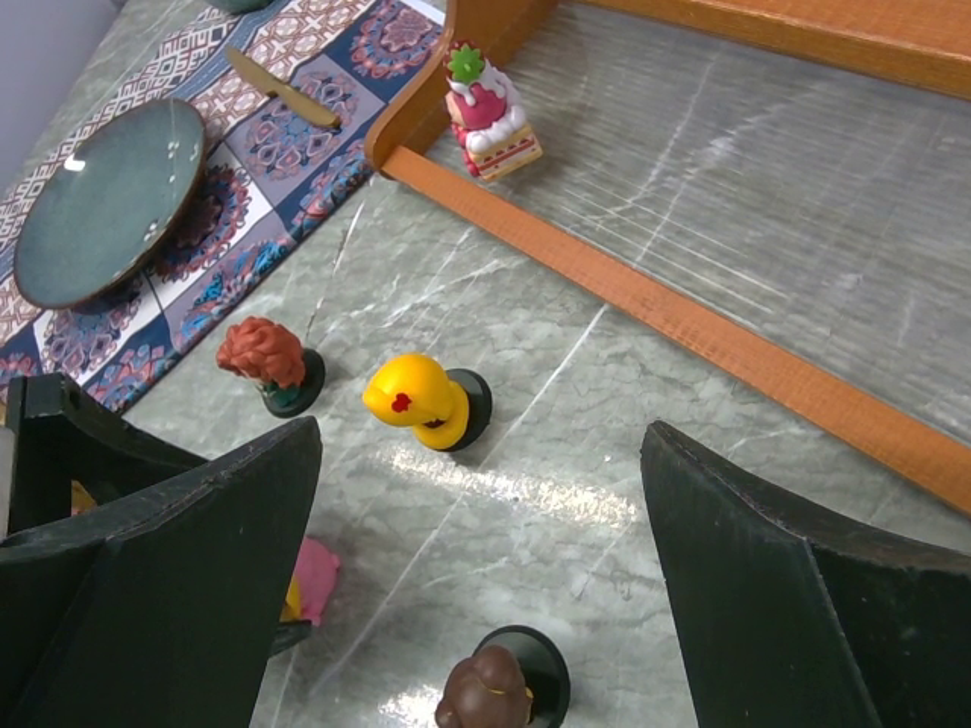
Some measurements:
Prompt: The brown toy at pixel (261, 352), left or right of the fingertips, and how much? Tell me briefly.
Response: For the brown toy at pixel (261, 352): 12.4 cm left.

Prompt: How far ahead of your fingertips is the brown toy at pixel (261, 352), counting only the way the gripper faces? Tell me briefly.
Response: Close to 12.9 cm.

